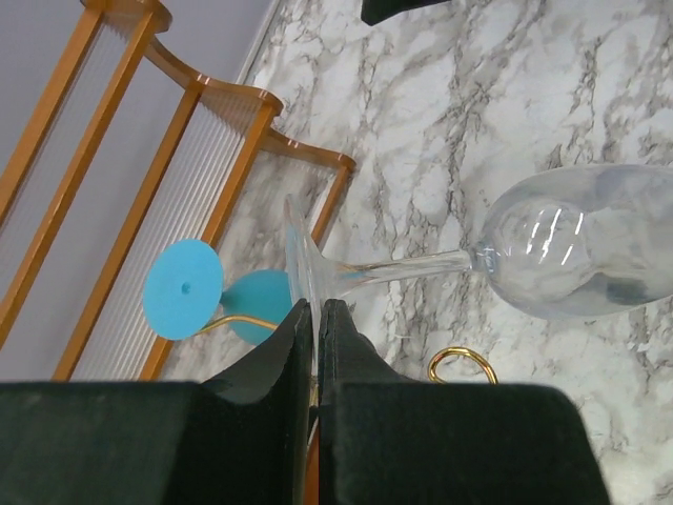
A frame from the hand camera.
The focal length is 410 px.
Is the spot at pixel (212,244) nearer to the point the photo was taken from than the spot at pixel (380,325)? True or false?
True
From where the camera is, is the spot at pixel (283,147) the more distant one compared to the spot at pixel (276,108)? True or false?
True
distance from camera to the spot at pixel (224,102)? No need to be exact. Tell me briefly.
The spot at pixel (224,102) sits about 49 cm away.
Let me know the depth of the spot at pixel (557,44). No need to be exact. Tell me briefly.
50 cm or so.
Could you estimate how far the spot at pixel (624,122) is from the camera? No need to be exact. Tell me briefly.
I'd estimate 45 cm.
So how far is the spot at pixel (624,122) from the spot at pixel (224,102)? No need to be exact. Tell me briefly.
The distance is about 46 cm.
